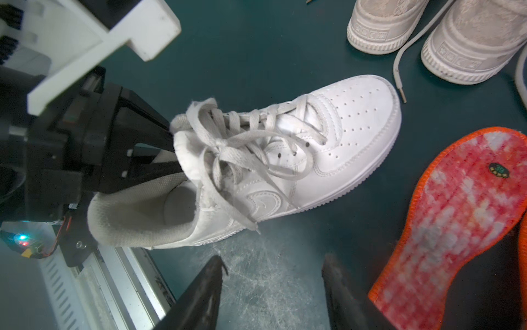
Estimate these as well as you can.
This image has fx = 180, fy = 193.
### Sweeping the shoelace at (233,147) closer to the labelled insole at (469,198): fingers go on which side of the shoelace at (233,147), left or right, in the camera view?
left

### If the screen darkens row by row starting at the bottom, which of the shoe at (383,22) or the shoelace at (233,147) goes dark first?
the shoelace

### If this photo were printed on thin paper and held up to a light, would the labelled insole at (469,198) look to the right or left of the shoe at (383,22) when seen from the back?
left

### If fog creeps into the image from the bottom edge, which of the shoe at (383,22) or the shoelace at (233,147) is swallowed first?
the shoelace

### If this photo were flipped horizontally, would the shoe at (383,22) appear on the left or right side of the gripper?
left

